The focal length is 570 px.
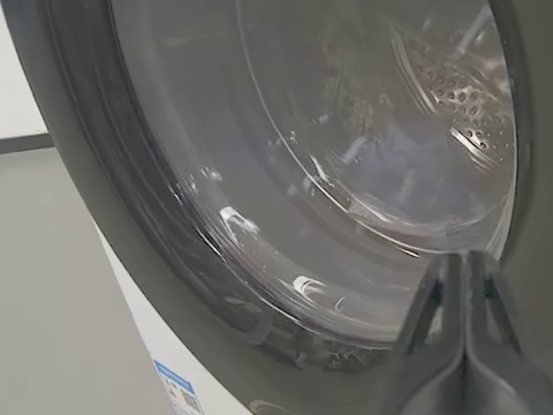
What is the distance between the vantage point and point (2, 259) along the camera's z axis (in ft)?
3.723

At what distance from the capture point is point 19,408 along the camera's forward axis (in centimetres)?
80.0

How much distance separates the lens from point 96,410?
2.520 ft

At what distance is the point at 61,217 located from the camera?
123.9 cm

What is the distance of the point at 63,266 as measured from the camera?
3.522 ft

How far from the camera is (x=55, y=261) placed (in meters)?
1.099
